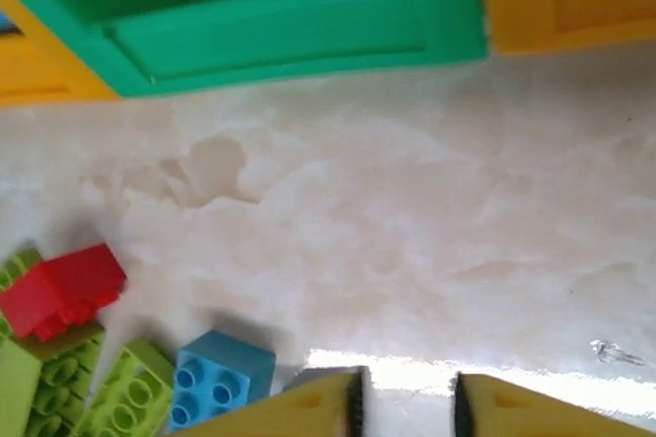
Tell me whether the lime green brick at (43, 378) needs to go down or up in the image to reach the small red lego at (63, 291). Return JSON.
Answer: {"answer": "up"}
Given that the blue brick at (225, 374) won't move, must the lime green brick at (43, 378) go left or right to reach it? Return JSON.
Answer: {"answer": "right"}
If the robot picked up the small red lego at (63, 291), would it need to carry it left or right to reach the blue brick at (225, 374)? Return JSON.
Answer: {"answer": "right"}
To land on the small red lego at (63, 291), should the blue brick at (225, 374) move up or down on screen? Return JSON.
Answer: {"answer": "up"}
